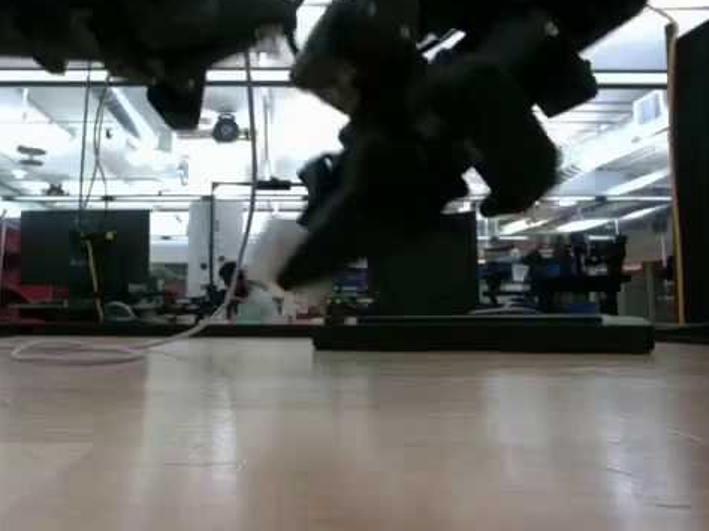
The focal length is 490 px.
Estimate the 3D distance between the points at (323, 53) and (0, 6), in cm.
16.4
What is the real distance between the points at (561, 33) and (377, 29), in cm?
11.7
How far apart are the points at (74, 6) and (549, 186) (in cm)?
23.2
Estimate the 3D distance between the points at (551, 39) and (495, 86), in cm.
12.2
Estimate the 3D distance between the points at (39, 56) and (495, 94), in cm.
23.9
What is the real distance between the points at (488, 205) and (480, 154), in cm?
2.8
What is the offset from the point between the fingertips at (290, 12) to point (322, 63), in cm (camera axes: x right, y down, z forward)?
1.6, 2.9, -0.6
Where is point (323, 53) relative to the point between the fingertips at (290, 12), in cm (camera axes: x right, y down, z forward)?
1.6, 2.7, -1.5
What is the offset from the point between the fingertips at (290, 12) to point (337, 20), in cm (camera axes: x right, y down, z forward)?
2.1, 1.6, -2.4
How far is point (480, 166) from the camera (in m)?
0.210
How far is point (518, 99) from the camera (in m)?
0.174
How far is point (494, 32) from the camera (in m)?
0.258
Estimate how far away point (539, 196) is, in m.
0.180
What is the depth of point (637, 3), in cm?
27.6
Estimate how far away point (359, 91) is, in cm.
25.4
